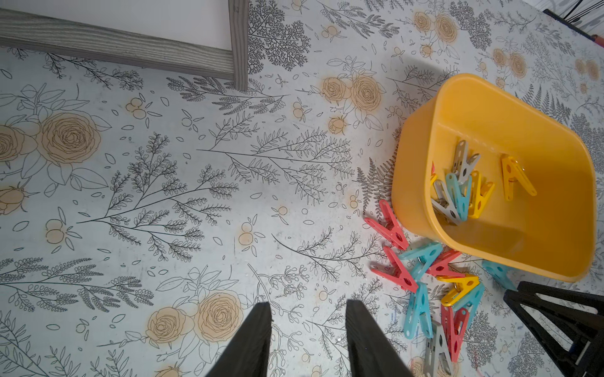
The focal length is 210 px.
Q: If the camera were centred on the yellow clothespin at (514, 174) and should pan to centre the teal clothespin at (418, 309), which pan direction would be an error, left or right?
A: right
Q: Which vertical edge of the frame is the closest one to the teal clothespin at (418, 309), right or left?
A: right
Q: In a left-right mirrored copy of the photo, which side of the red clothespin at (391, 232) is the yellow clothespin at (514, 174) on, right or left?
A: left
